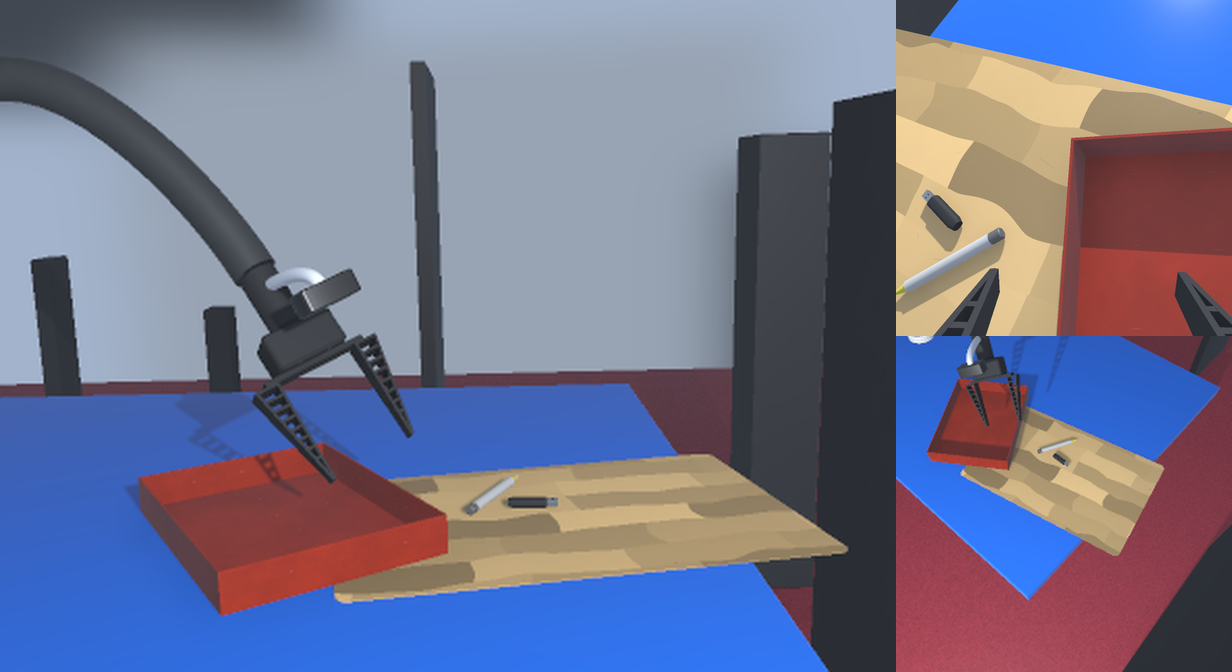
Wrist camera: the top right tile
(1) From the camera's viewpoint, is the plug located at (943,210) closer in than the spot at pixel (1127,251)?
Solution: no
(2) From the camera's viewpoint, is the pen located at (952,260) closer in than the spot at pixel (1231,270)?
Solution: no
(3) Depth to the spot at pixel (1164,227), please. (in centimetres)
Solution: 21.3 centimetres
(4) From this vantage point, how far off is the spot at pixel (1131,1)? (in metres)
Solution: 0.291 metres
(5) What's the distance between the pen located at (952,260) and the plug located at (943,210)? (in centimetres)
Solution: 4.7 centimetres
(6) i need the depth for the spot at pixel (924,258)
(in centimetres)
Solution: 27.4 centimetres
